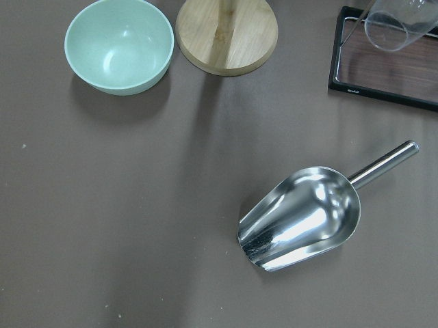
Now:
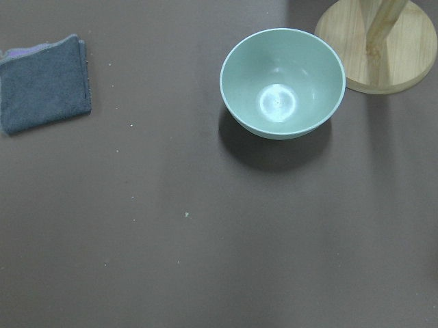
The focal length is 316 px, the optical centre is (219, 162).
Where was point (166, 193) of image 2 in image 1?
[9, 127]
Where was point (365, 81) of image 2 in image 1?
[205, 61]
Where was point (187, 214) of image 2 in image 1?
[24, 145]
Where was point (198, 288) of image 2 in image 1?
[16, 210]
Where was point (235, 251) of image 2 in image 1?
[57, 185]
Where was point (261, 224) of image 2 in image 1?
[85, 165]
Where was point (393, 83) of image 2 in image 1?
[228, 66]
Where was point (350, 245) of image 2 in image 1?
[155, 193]
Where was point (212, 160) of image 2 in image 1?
[58, 104]
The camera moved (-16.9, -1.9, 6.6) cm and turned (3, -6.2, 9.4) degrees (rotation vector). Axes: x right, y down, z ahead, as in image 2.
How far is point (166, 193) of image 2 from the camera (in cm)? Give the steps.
Match in image 1: (9, 127)
Lens distortion: small
With the camera's turn undone = (9, 127) rotated by (-3, 6.2, -9.4) degrees = (54, 175)
Shift in x = 54 - 166 = -112 px
Pixels from centre = 54 - 219 = -165 px
Depth = (focal length * move right - pixels from centre * move ahead) / shift = (316 * (-16.9) - (-165) * 6.6) / (-112) = (-5340.4 - (-1089)) / (-112) = -4251.4 / (-112) = 38.0 cm
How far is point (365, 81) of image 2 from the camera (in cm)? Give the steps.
Match in image 1: (205, 61)
Lens distortion: small
With the camera's turn undone = (205, 61) rotated by (-3, 6.2, -9.4) degrees = (224, 80)
Shift in x = 224 - 365 = -141 px
Pixels from centre = 224 - 219 = 5 px
Depth = (focal length * move right - pixels from centre * move ahead) / shift = (316 * (-16.9) - 5 * 6.6) / (-141) = (-5340.4 - 33) / (-141) = -5373.4 / (-141) = 38.1 cm
